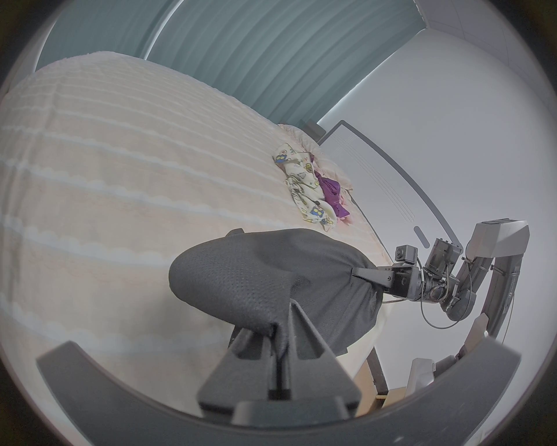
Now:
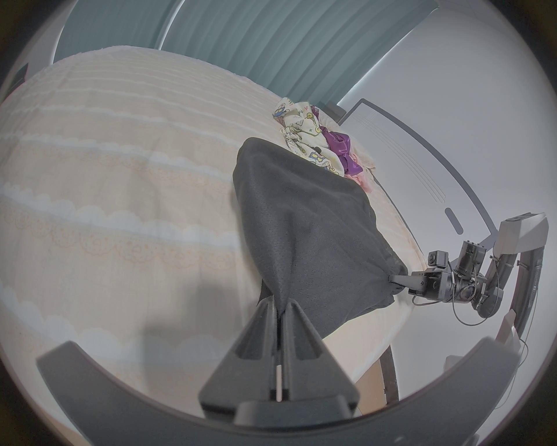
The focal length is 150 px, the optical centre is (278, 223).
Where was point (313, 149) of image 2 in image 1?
[314, 203]
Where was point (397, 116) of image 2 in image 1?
[373, 140]
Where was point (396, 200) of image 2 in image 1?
[371, 219]
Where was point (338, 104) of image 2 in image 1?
[318, 122]
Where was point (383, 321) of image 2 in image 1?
[368, 332]
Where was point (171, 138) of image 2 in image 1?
[227, 233]
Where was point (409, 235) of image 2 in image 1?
[382, 249]
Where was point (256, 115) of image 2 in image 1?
[263, 166]
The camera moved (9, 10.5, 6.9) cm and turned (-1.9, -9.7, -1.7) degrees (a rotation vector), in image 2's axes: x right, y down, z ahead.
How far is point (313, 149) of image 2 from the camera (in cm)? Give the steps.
Match in image 1: (314, 203)
Lens distortion: too large to triangulate
Estimated depth ≈ 33.0 cm
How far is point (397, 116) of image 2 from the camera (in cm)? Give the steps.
Match in image 1: (373, 140)
Lens distortion: too large to triangulate
Estimated depth ≈ 78.7 cm
